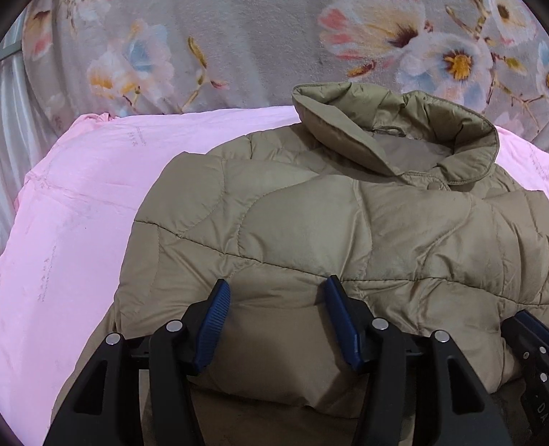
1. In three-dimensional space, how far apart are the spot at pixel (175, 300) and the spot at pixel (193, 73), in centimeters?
40.8 cm
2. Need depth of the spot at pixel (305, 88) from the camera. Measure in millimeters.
204 mm
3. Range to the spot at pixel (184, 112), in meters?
0.393 m
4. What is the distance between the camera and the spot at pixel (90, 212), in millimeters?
224 mm
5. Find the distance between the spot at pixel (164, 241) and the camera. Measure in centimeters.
13.9 cm
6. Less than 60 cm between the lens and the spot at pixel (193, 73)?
Yes
